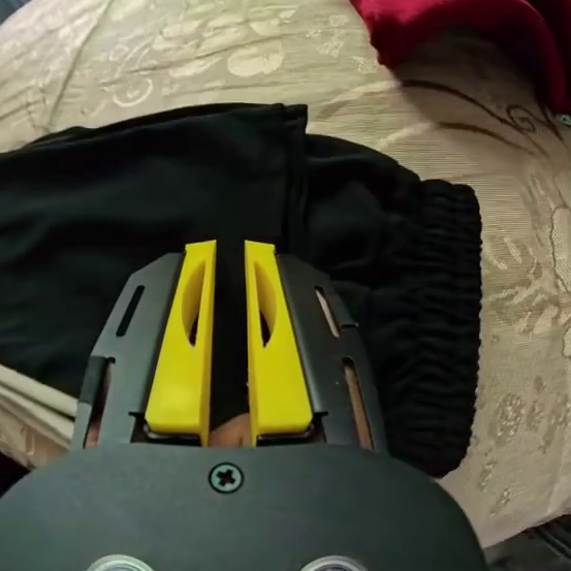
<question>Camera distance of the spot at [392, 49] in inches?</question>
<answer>roughly 10.1 in</answer>
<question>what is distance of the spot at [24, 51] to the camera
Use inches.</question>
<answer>roughly 20.3 in</answer>
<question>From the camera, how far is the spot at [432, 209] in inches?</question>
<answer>roughly 8.2 in</answer>
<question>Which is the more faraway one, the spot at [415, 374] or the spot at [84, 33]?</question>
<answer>the spot at [84, 33]</answer>
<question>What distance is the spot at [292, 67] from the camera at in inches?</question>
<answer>roughly 13.0 in</answer>
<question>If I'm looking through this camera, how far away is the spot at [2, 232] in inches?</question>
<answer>roughly 11.9 in</answer>
